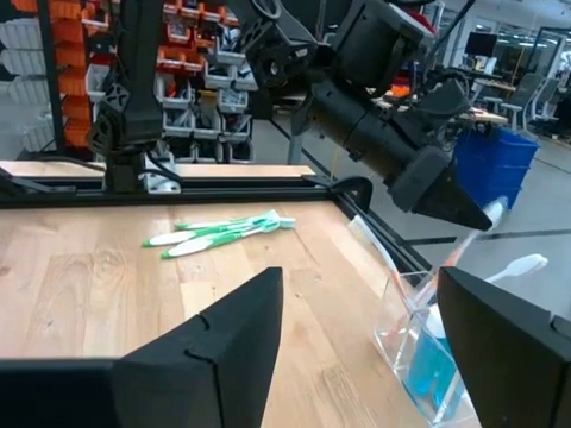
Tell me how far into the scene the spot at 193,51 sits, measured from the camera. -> 209.9 centimetres.
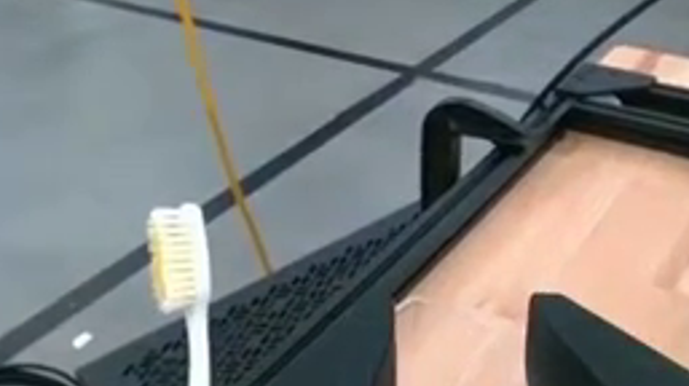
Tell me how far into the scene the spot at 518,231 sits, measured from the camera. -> 52.1 centimetres.
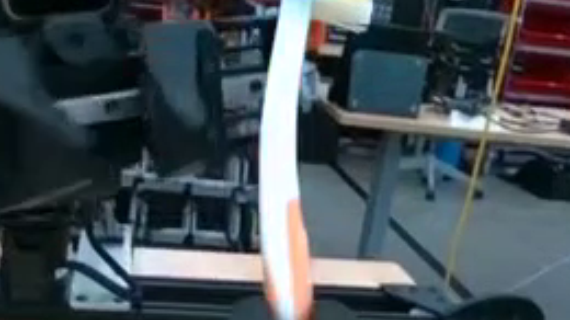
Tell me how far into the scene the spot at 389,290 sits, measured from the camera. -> 68.4 centimetres.
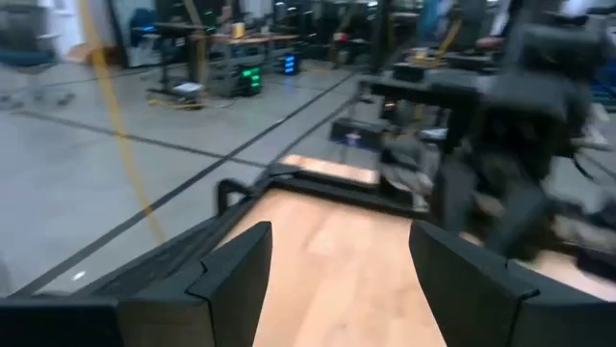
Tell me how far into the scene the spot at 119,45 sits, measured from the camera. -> 513.3 centimetres.
